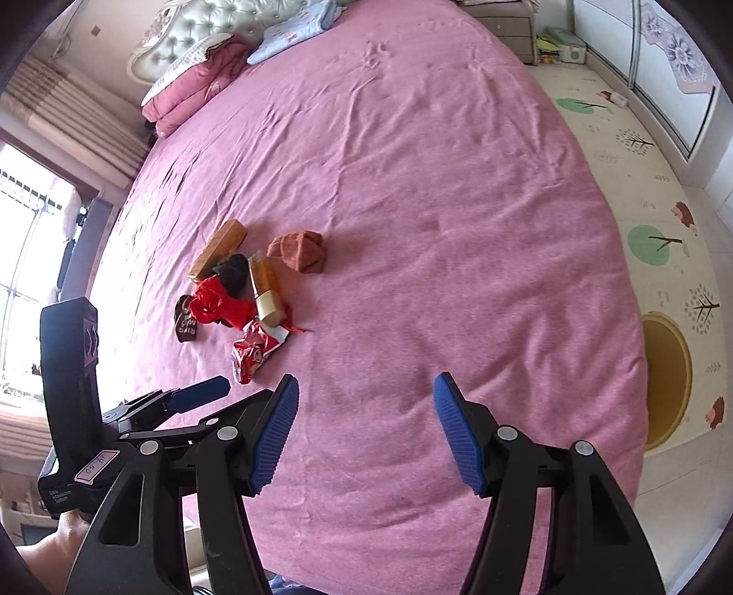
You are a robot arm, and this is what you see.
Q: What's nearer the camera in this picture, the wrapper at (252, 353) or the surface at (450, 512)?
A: surface at (450, 512)
